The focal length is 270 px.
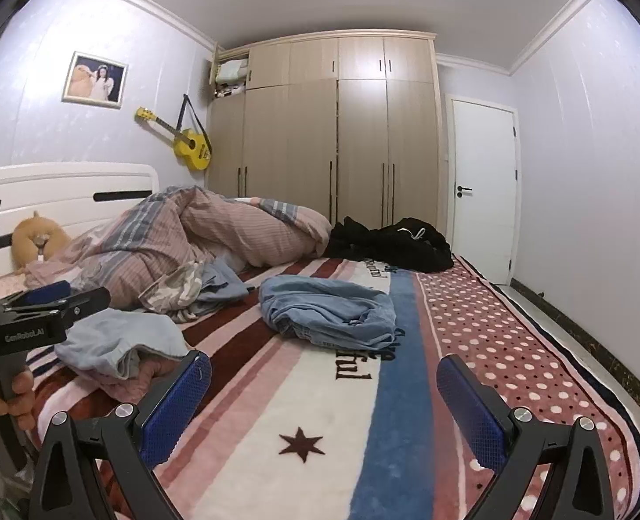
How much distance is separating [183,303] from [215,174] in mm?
2124

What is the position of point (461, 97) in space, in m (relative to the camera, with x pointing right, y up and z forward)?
(1.473, 1.736, 2.182)

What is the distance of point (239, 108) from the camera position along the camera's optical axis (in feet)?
7.170

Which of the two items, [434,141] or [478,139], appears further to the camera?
[478,139]

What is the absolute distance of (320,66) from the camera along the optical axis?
1951 millimetres

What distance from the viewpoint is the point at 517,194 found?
2280 mm

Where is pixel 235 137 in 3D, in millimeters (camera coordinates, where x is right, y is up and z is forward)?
(-781, 1146, 2247)

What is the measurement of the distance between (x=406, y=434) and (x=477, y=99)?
3118mm

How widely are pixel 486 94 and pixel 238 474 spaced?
11.008 ft

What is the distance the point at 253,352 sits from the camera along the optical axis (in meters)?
0.452

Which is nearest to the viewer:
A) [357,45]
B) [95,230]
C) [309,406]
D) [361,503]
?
[361,503]

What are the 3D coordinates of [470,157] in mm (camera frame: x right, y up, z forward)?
(1530, 1069, 2332)

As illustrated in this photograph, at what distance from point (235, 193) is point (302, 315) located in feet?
6.992

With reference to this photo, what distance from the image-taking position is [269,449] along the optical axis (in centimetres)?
24.3

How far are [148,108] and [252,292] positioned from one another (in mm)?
1826

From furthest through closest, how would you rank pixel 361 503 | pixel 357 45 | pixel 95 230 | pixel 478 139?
pixel 478 139 → pixel 357 45 → pixel 95 230 → pixel 361 503

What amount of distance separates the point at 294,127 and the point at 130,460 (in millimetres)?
2400

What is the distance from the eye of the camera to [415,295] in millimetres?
759

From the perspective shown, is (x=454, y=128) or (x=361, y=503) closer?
(x=361, y=503)

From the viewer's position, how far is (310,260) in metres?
1.235

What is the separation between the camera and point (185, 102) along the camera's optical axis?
1.905 m

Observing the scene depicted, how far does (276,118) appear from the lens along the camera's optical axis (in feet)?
6.997

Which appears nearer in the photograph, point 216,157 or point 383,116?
point 383,116
